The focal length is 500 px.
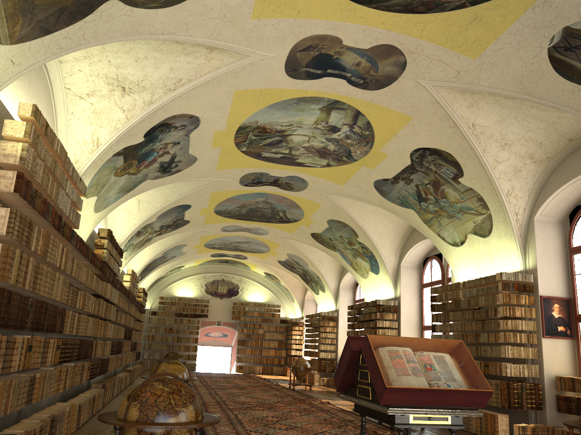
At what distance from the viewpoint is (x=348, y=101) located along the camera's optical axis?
1179 centimetres

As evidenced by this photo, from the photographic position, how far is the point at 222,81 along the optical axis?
10437mm

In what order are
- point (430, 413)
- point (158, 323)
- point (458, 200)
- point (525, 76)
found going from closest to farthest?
point (430, 413)
point (525, 76)
point (458, 200)
point (158, 323)

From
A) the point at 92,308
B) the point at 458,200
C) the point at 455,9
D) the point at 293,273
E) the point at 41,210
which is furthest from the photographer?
the point at 293,273

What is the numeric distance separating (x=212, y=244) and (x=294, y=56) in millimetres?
19941

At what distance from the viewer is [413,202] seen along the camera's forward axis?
15.5 m

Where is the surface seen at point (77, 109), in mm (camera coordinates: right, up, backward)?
(-4272, 2381, -10088)

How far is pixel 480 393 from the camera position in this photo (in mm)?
5486

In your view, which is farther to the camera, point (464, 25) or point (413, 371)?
point (464, 25)

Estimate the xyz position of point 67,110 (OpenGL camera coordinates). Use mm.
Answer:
(-4457, 2353, -10067)

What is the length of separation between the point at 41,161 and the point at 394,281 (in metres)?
15.4

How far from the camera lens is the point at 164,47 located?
902 centimetres

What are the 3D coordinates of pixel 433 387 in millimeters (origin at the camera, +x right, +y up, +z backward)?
(1525, -1714, -5375)

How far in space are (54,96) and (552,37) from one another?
29.8ft

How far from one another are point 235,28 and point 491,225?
27.9ft

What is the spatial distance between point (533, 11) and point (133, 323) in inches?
852

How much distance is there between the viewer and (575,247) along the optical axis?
12.3 m

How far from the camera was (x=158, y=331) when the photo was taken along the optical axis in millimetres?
33705

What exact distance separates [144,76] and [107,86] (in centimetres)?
76

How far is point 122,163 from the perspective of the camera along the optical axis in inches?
473

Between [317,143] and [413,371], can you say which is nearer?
[413,371]

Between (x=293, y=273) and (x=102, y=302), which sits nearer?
(x=102, y=302)

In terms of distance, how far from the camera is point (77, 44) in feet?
23.2
